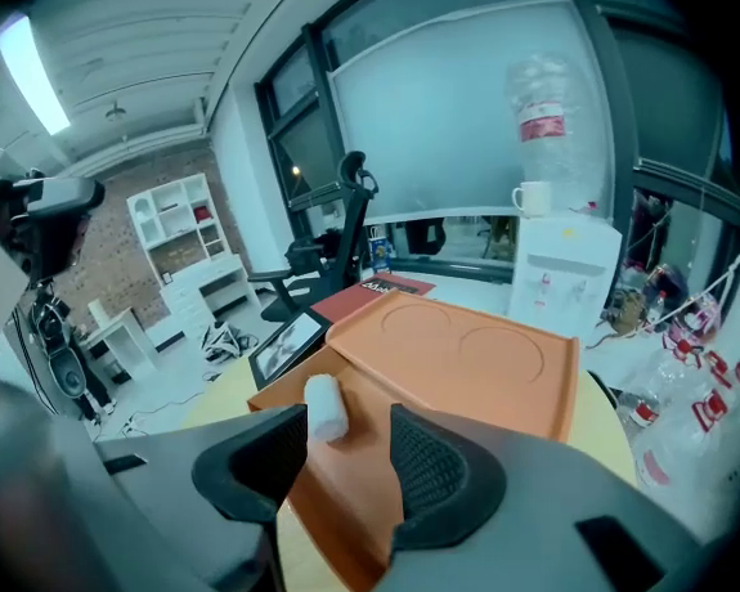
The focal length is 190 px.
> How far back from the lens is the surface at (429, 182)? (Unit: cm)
about 112.8 centimetres
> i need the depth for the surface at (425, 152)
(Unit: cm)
about 104.2 centimetres
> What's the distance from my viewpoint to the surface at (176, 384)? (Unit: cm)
about 115.9 centimetres
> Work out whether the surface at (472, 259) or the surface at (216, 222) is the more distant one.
the surface at (216, 222)
